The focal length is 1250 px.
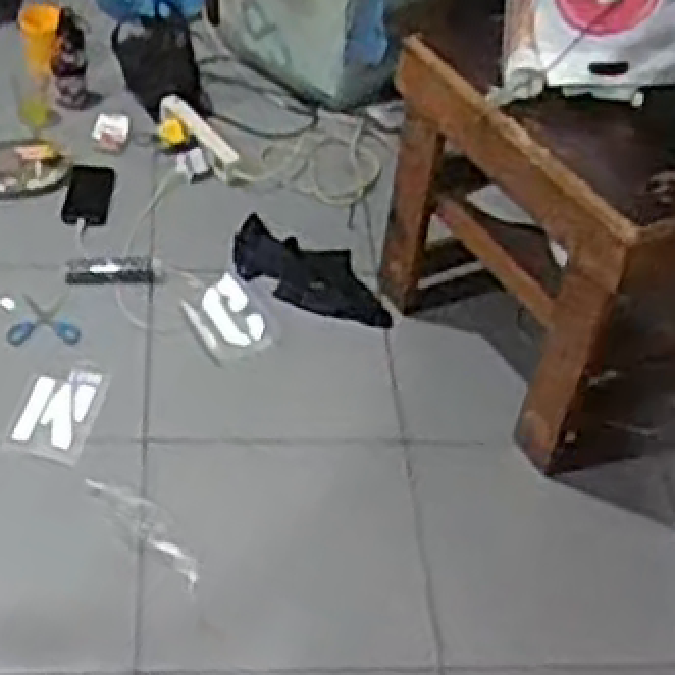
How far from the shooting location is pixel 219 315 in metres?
2.037

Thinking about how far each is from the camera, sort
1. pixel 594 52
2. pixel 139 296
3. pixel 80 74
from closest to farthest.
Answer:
pixel 594 52, pixel 139 296, pixel 80 74

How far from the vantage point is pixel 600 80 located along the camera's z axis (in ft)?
5.471

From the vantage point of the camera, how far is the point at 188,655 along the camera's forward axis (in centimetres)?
165.2

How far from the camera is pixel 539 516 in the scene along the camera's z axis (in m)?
1.786

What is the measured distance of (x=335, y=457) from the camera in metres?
1.822

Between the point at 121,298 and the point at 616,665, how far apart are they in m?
0.967

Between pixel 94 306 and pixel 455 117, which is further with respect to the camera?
pixel 94 306

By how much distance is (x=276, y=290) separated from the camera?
2092 mm

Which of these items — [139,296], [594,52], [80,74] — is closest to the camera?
[594,52]

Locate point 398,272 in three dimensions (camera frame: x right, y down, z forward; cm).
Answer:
(10.0, -10.6, 204.1)

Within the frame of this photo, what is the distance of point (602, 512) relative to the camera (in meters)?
1.801

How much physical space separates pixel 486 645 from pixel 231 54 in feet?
4.393

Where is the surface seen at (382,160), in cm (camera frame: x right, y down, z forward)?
(8.3, -32.9, 232.2)

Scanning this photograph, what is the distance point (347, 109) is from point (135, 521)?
1096mm

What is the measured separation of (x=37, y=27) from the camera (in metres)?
2.460

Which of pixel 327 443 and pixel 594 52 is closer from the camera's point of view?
pixel 594 52

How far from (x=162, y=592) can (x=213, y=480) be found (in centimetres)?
21.9

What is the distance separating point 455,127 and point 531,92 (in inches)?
5.12

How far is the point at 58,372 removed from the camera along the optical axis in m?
1.918

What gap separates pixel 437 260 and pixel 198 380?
42.9cm

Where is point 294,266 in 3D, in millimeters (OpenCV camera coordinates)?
(-73, -121, 2114)

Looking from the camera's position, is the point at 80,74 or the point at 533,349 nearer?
the point at 533,349
